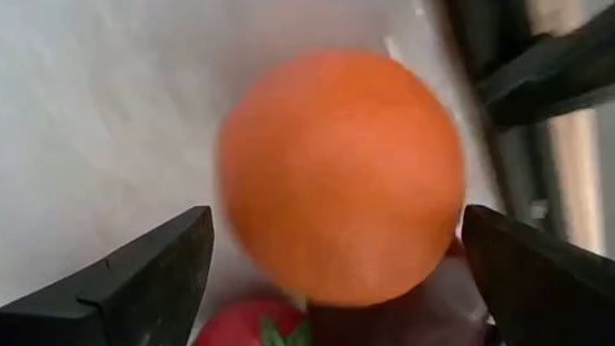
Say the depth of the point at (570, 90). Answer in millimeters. 122
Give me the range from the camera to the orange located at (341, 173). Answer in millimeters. 95
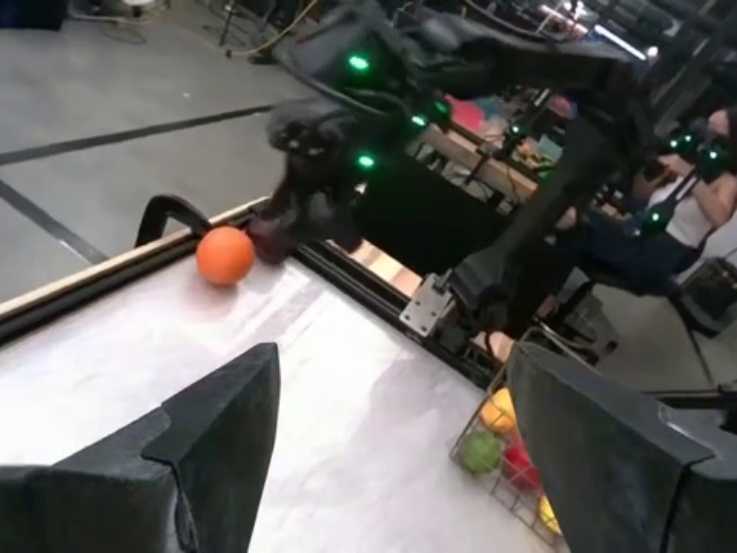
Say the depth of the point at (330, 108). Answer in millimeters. 417
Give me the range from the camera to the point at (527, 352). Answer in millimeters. 99
